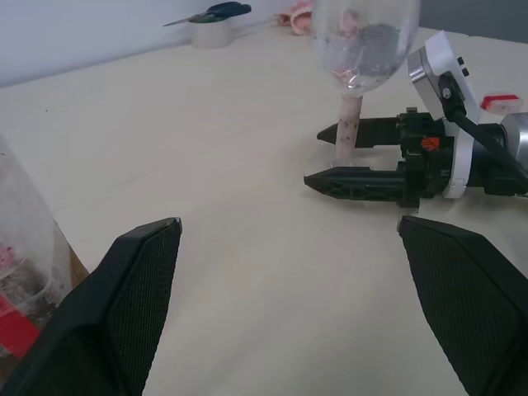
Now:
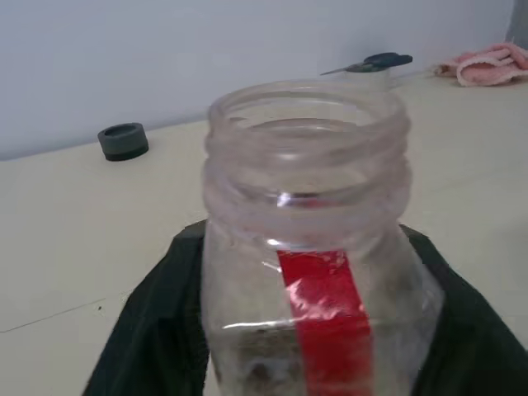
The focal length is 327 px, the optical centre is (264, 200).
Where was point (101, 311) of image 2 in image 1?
out of view
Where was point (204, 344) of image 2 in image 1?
on the gripper
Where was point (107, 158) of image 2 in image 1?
out of view
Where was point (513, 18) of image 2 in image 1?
out of view
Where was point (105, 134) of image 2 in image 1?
out of view
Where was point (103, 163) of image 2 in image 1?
out of view
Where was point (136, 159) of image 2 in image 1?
out of view
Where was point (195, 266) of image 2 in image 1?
on the gripper
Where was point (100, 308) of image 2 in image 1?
out of view
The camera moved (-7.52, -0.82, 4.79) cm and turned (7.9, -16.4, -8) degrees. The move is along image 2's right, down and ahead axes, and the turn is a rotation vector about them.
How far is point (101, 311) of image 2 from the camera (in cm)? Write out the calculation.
In image 1: out of view, so can't triangulate
Depth ~ 22.5 cm
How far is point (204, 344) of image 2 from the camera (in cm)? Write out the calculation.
In image 1: it moves with the camera, so can't triangulate
Depth ~ 6.6 cm
